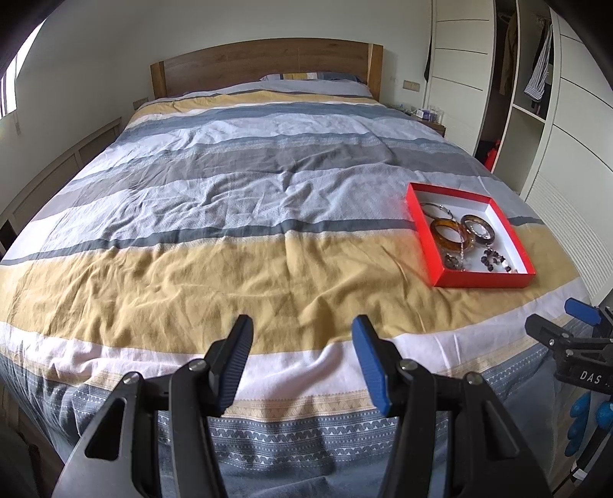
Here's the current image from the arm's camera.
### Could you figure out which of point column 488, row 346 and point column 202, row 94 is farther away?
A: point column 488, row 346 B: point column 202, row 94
B

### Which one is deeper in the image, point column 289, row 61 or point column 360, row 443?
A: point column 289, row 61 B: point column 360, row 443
A

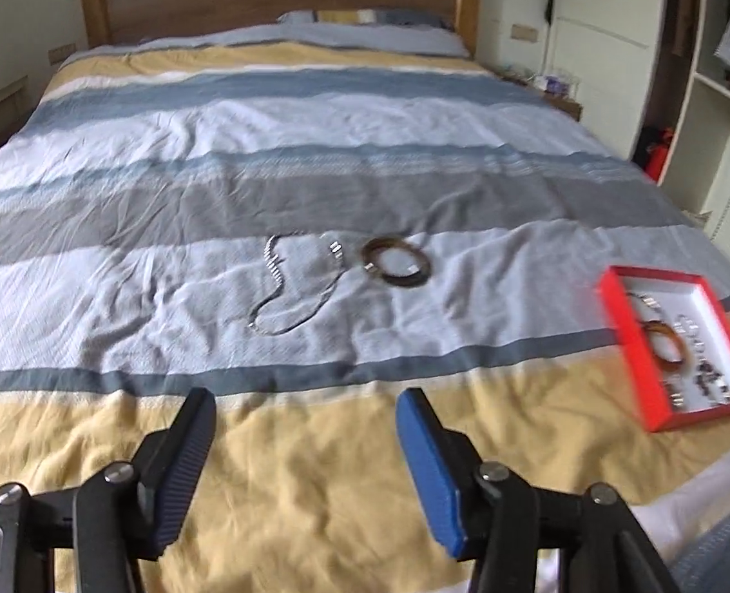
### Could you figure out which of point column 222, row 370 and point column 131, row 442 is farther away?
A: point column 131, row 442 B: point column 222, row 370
B

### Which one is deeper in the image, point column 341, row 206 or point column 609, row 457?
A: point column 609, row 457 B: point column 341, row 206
B

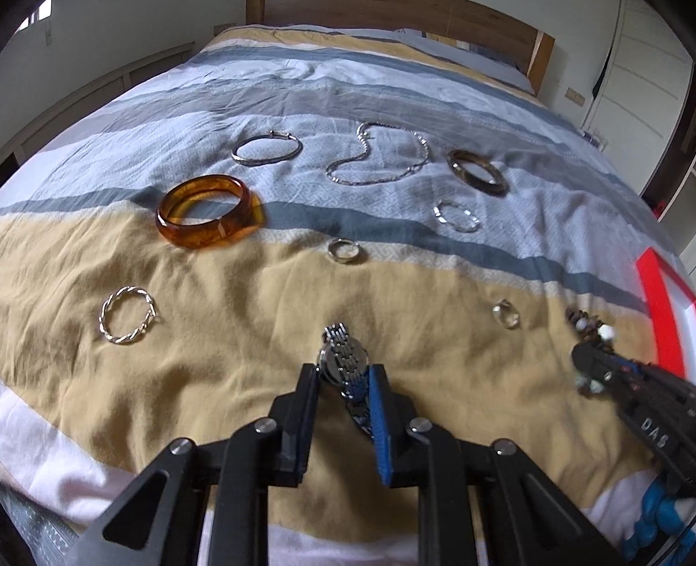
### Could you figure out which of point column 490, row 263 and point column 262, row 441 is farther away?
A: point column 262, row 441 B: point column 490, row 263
B

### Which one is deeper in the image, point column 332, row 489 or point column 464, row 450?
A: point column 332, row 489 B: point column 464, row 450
A

